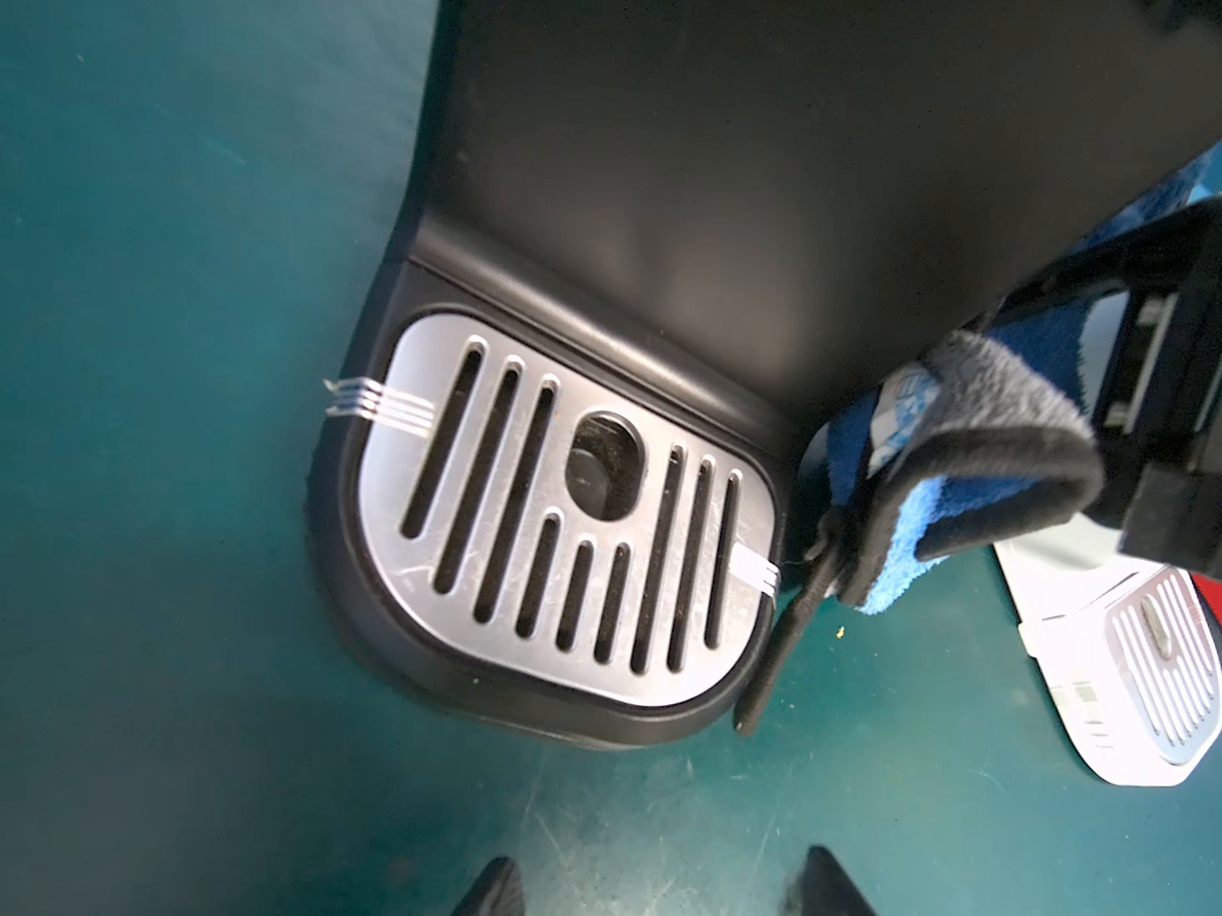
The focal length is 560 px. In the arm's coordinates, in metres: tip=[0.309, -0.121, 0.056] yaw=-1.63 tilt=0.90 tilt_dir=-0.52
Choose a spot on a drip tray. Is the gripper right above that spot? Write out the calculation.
Drip tray: at (560, 529)
Spot straight below the gripper: (570, 796)
Error right in the picture ≈ -0.011 m
Error up in the picture ≈ 0.055 m
Picture right, in the arm's axes = (cos(yaw), sin(yaw)) = (cos(-1.63), sin(-1.63)) = (-0.059, -0.998)
Picture up, in the arm's axes = (-sin(yaw), cos(yaw)) = (0.998, -0.059)
Move = error right × picture right + error up × picture up = -0.011 × (-0.059, -0.998) + 0.055 × (0.998, -0.059) = (0.056, 0.008) m
New position = tip + move = (0.309, -0.121) + (0.056, 0.008) = (0.365, -0.113) m
Distance to move = √(0.056² + 0.008²) = 0.057 m
Lined up (within 0.02 m)? 0.057 ≥ 0.02, so no
